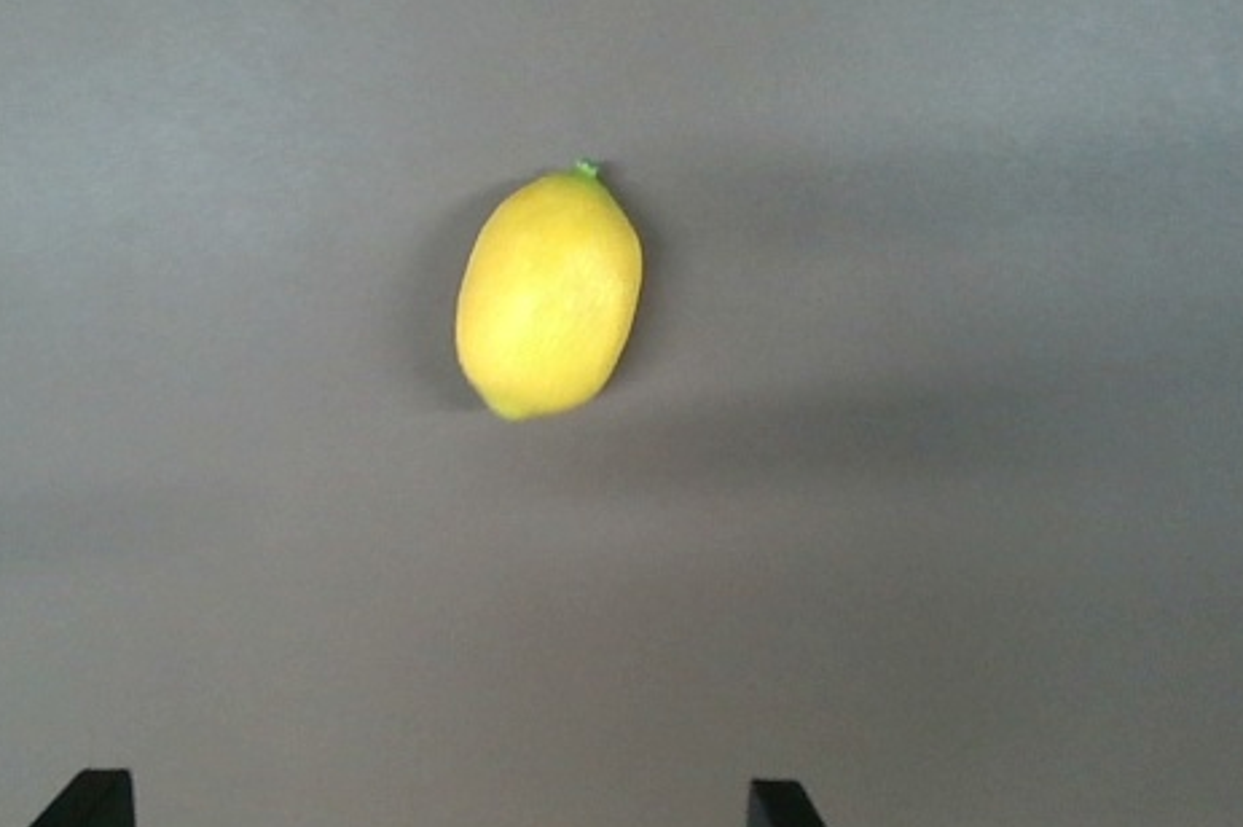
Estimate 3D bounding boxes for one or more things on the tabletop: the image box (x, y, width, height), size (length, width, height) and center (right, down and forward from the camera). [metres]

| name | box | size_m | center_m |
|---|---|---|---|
| yellow lemon | [456, 161, 186, 258] | [0.088, 0.059, 0.049] | [-0.027, -0.045, 0.380] |

